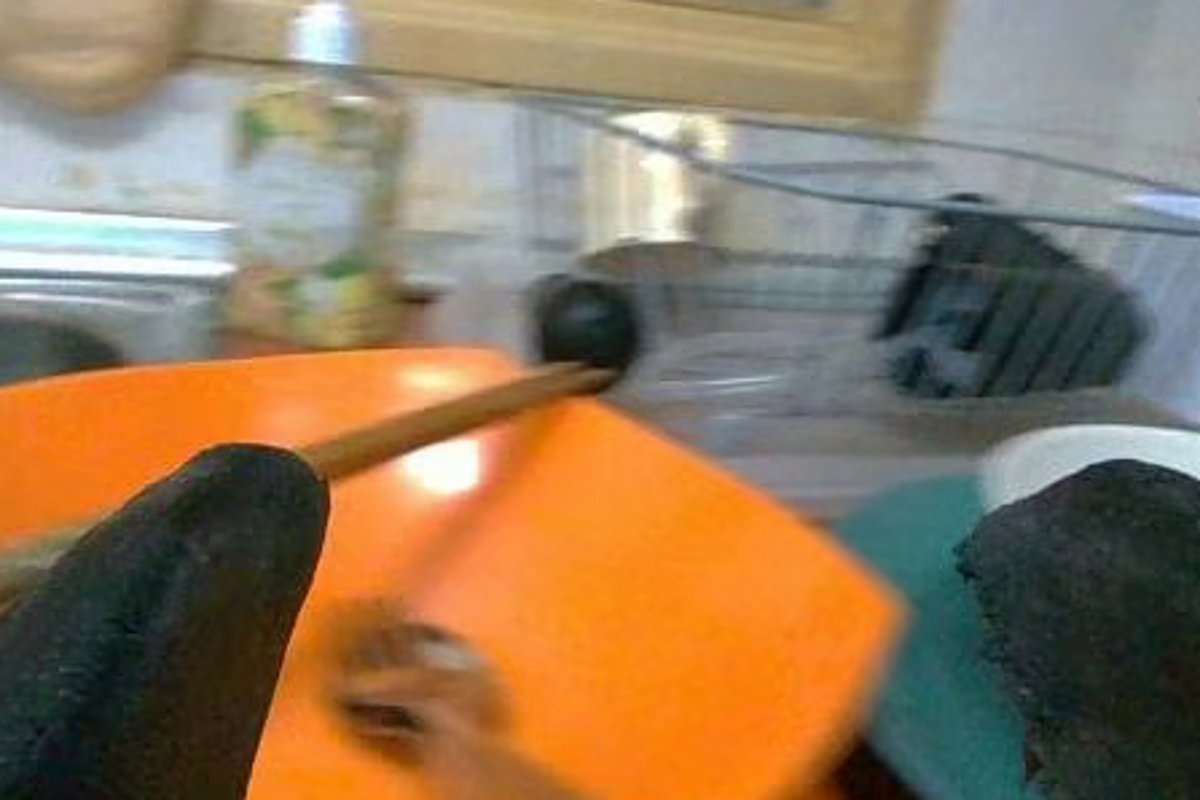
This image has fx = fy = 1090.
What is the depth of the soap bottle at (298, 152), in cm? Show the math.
Actual size ≈ 7.5 cm
Opposite edges: (236, 151), (400, 156)
Apparent size = √((400 − 236)² + (156 − 151)²) = 164 px
Depth = focal length × actual size ÷ apparent size = 1090 × 7.5 ÷ 164 = 49.8 cm
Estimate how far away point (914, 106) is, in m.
0.723
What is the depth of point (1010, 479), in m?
0.288
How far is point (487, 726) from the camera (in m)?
0.243
